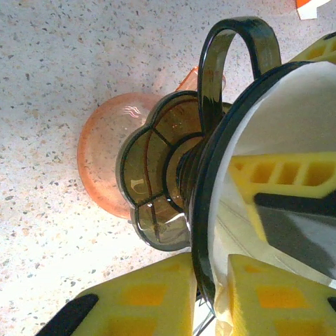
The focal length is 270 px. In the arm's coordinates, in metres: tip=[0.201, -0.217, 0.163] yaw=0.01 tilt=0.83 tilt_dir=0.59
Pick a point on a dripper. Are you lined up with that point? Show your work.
Dripper: pixel (159, 182)
Where the gripper would land if lowered straight down: (211, 267)
Offset right in the image ≈ 0.018 m (measured parallel to the ground, though from here the point appears left of the landing spot)
Offset up in the image ≈ 0.023 m
Image right, in the arm's axes = (cos(yaw), sin(yaw)) = (cos(0.01), sin(0.01)) = (1.000, 0.010)
Image up, in the arm's axes = (-sin(yaw), cos(yaw)) = (-0.010, 1.000)
Move = offset right * image right + offset up * image up = 0.018 * (1.000, 0.010) + 0.023 * (-0.010, 1.000) = (0.018, 0.023) m
Goal = tip + move = (0.201, -0.217) + (0.018, 0.023) = (0.219, -0.194) m
Distance to move = sqrt(0.018^2 + 0.023^2) = 0.029 m
Lined up (within 0.02 m)? 0.029 >= 0.02, so no
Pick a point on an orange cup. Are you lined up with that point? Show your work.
Orange cup: pixel (99, 161)
Where the gripper would land if lowered straight down: (211, 267)
Offset right in the image ≈ 0.016 m (measured parallel to the ground, though from here the point appears left of the landing spot)
Offset up in the image ≈ 0.033 m
Image right, in the arm's axes = (cos(yaw), sin(yaw)) = (cos(0.01), sin(0.01)) = (1.000, 0.010)
Image up, in the arm's axes = (-sin(yaw), cos(yaw)) = (-0.010, 1.000)
Move = offset right * image right + offset up * image up = 0.016 * (1.000, 0.010) + 0.033 * (-0.010, 1.000) = (0.016, 0.033) m
Goal = tip + move = (0.201, -0.217) + (0.016, 0.033) = (0.217, -0.184) m
Distance to move = sqrt(0.016^2 + 0.033^2) = 0.037 m
Lined up (within 0.02 m)? 0.037 >= 0.02, so no
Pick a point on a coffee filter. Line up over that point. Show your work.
Coffee filter: pixel (306, 113)
Where the gripper would land if lowered straight down: (211, 267)
Offset right in the image ≈ 0.046 m
Offset up in the image ≈ 0.056 m
Image right, in the arm's axes = (cos(yaw), sin(yaw)) = (cos(0.01), sin(0.01)) = (1.000, 0.010)
Image up, in the arm's axes = (-sin(yaw), cos(yaw)) = (-0.010, 1.000)
Move = offset right * image right + offset up * image up = 0.046 * (1.000, 0.010) + 0.056 * (-0.010, 1.000) = (0.045, 0.056) m
Goal = tip + move = (0.201, -0.217) + (0.045, 0.056) = (0.246, -0.161) m
Distance to move = sqrt(0.045^2 + 0.056^2) = 0.072 m
Lined up before the move (within 0.02 m)? 0.072 >= 0.02, so no
